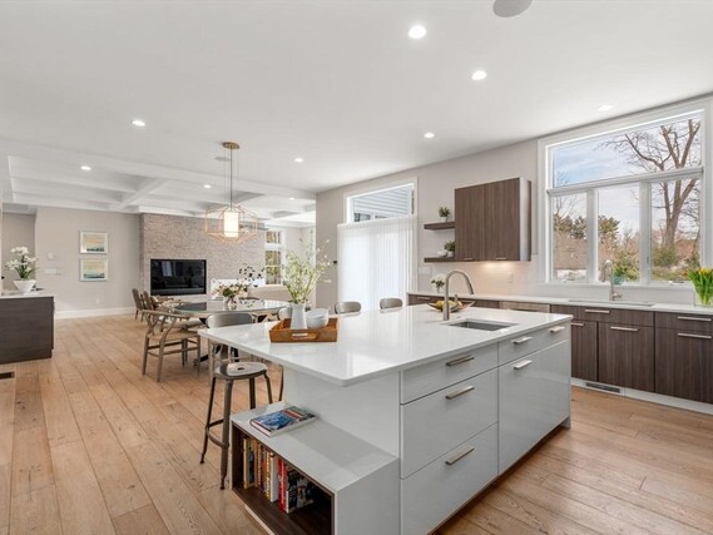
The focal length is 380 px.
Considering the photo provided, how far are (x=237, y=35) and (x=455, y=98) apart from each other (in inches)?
77.8

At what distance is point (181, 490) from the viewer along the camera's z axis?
2145mm

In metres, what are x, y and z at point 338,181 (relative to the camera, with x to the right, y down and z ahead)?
(-0.31, -1.59, 7.00)

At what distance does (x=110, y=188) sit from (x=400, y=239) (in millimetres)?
5647

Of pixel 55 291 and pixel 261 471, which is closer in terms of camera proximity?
pixel 261 471

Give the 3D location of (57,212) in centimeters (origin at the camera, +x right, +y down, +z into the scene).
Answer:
(-722, -134, 943)

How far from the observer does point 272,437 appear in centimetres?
173

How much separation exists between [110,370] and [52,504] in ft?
9.65

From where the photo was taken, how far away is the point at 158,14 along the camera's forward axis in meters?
2.44

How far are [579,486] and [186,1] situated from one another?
3657 millimetres

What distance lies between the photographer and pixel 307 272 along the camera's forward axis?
2040 mm

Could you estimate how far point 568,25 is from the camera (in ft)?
8.13

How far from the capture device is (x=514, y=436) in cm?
220

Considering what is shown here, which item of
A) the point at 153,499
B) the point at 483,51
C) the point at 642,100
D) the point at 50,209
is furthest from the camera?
the point at 50,209

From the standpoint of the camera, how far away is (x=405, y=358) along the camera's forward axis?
156 cm

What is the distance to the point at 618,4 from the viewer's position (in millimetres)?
2277

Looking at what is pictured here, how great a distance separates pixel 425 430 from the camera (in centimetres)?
161

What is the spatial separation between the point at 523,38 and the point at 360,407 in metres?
2.67

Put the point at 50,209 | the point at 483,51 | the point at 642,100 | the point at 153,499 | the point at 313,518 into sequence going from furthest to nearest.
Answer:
the point at 50,209 > the point at 642,100 > the point at 483,51 > the point at 153,499 > the point at 313,518

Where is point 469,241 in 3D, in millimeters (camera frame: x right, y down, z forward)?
(1496, -348, 4977)

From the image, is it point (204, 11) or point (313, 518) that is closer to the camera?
point (313, 518)

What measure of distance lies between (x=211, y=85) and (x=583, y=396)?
4454 millimetres
